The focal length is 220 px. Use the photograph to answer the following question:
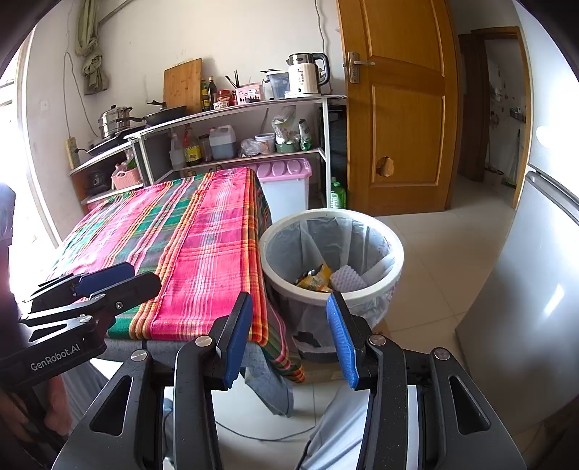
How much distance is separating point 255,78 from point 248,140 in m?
0.401

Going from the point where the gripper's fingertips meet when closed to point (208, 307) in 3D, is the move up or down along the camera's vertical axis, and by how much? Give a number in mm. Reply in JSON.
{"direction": "down", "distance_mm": 30}

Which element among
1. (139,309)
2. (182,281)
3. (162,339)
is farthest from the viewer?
(182,281)

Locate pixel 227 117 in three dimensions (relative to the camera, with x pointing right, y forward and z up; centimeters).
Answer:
(-39.6, 125.8, 82.6)

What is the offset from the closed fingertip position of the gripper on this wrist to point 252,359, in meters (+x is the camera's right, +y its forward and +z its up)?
(-0.034, 0.056, -0.071)

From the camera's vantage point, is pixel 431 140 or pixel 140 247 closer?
pixel 140 247

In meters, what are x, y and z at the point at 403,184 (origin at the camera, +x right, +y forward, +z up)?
(0.702, 1.198, 0.362)

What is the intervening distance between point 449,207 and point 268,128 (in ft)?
4.637

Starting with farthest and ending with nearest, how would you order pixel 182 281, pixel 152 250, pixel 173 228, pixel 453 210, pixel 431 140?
pixel 453 210, pixel 431 140, pixel 173 228, pixel 152 250, pixel 182 281

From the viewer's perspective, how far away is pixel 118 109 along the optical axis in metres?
0.911

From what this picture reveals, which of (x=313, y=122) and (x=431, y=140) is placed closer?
(x=431, y=140)

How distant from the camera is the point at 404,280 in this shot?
0.867 metres

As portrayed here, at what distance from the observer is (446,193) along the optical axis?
1.234 m

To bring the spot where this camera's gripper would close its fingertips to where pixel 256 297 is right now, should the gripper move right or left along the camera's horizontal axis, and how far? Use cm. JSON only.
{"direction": "left", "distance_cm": 3.4}

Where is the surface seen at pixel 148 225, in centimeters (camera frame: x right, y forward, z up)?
(-28.9, 39.5, 3.7)

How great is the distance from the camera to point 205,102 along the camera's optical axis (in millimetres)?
1161

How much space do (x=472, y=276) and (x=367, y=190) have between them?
76.6 cm

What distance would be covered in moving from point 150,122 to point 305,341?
1.351 m

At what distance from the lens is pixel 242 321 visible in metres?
0.098

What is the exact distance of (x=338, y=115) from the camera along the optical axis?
4.088 ft

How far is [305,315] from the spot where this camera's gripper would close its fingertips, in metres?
0.183

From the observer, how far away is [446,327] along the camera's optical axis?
637 millimetres

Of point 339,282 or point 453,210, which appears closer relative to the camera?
point 339,282

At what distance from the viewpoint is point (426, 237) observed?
1.105m

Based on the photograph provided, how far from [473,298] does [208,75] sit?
1951 millimetres

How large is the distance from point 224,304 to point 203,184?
1.412 feet

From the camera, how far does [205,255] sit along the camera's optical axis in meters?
0.290
